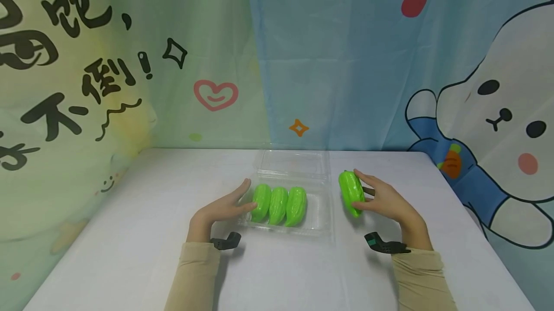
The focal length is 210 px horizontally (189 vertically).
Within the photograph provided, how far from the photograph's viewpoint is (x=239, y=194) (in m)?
0.519

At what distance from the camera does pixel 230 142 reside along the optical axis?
74.4cm

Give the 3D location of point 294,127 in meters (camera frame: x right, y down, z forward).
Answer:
(0.079, -0.100, 0.677)

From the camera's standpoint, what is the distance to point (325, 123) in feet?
2.143

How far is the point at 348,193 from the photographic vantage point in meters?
0.501

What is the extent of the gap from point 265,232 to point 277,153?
29.4 centimetres

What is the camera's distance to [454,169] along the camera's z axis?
65.4 centimetres

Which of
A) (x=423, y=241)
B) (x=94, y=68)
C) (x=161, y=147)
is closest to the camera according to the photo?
(x=423, y=241)

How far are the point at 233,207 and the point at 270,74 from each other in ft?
1.249

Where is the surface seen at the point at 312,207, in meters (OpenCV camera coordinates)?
(0.114, 0.156, 0.574)

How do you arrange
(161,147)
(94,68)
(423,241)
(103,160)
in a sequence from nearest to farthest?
(423,241) → (94,68) → (103,160) → (161,147)

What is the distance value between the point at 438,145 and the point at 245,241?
61.4cm

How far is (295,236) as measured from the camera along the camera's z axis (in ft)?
1.721

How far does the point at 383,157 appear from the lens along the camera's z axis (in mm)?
682

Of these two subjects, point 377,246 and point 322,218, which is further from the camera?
point 322,218

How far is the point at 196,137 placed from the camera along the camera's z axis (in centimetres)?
73.8

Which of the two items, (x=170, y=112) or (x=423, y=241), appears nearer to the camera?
(x=423, y=241)

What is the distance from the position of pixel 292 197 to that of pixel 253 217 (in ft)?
0.367

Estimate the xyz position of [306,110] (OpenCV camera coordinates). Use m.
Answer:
(0.107, -0.148, 0.627)

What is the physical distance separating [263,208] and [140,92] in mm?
483

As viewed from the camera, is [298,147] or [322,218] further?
[298,147]

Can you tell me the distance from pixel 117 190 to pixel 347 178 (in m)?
0.657

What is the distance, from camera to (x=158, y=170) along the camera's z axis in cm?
69.0
